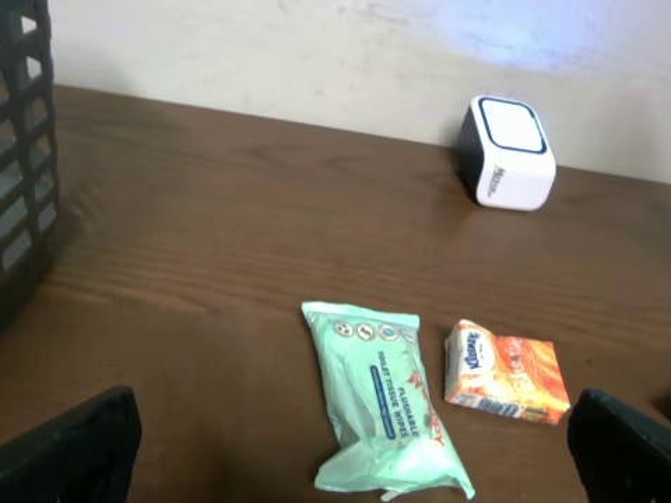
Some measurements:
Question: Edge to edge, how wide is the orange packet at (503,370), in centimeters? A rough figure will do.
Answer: 5

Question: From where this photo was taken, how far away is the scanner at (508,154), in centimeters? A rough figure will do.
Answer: 49

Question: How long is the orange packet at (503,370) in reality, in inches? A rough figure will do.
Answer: 3

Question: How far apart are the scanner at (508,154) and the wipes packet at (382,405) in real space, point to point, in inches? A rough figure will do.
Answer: 13

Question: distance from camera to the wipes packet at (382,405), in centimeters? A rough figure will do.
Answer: 25

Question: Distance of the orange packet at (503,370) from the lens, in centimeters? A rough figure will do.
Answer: 29

